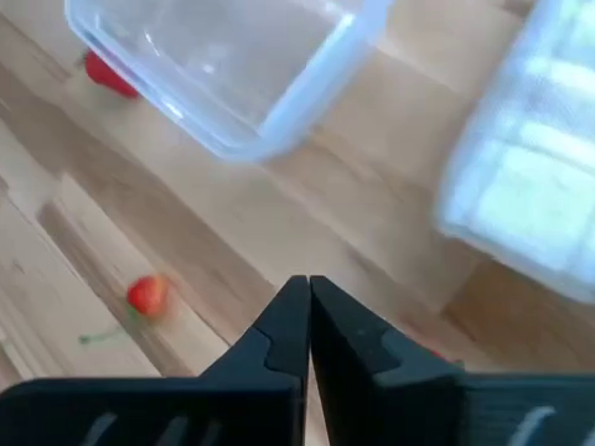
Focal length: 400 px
The surface at column 374, row 207 — depth in centimetres?

I'd say 20.8cm.

Which lies at a shorter distance from the camera: the surface at column 263, row 227 or the surface at column 35, row 366?

The surface at column 263, row 227.

Which is nearer to the camera, would you say: the surface at column 138, row 286 or the surface at column 37, row 96?

The surface at column 138, row 286, I think.

Say whether the surface at column 548, row 274 is located less than 7cm from the camera that shot this. Reply YES or NO.

NO

